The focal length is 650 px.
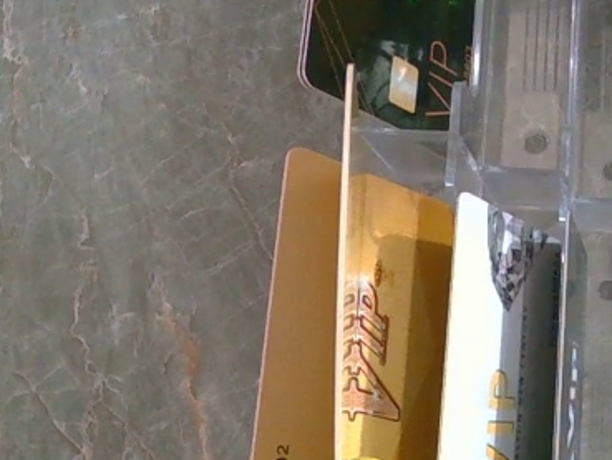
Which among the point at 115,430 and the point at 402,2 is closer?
the point at 402,2

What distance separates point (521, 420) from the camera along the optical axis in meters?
0.142

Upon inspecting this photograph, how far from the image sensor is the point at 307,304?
4.78 inches

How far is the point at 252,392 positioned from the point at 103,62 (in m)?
0.153

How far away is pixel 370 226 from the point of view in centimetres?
13.3

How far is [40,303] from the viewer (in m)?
0.262

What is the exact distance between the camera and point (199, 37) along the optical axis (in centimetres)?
27.2

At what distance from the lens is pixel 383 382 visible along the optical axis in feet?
0.430

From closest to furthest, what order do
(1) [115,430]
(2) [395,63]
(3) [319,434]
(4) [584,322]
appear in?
(3) [319,434] < (2) [395,63] < (4) [584,322] < (1) [115,430]

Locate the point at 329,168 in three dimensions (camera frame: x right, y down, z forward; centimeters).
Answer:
(0.5, -1.2, 12.6)

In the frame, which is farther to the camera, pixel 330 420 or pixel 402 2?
pixel 402 2

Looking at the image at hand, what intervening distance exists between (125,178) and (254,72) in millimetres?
67

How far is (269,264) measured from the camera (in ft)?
0.790

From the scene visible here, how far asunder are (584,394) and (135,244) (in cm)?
17.1

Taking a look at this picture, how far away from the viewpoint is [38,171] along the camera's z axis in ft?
0.910

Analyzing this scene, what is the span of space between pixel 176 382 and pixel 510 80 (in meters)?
0.163

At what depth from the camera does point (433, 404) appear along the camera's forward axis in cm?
13.8

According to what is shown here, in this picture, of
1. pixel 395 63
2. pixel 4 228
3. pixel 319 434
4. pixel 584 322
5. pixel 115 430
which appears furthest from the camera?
pixel 4 228

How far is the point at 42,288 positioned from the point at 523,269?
0.636 feet

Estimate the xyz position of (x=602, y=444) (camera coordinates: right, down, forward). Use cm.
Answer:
(9.3, 6.7, 19.6)

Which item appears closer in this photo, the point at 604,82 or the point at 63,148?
the point at 604,82

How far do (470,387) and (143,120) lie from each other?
18.8 cm

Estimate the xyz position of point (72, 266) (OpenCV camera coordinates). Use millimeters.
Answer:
(-92, 15, 263)
